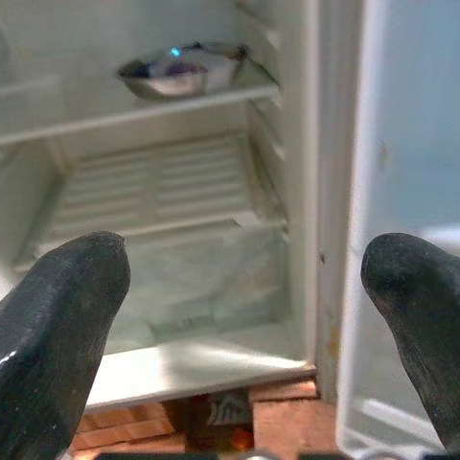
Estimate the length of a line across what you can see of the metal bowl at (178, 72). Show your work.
Physical size ≈ 13.9 cm
Edge pixels: (125, 83), (244, 59)
Size in the image = sqrt((244 - 125)^2 + (83 - 59)^2) = 121 px
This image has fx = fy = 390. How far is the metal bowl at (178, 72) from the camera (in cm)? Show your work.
Depth = focal length * physical size / size in the image = 390 * 13.9 / 121 = 44.8 cm
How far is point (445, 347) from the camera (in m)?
0.07
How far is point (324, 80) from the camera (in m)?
0.31
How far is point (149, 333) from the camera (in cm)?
64.7
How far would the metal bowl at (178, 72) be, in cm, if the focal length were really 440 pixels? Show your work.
Depth = focal length * physical size / size in the image = 440 * 13.9 / 121 = 50.5 cm
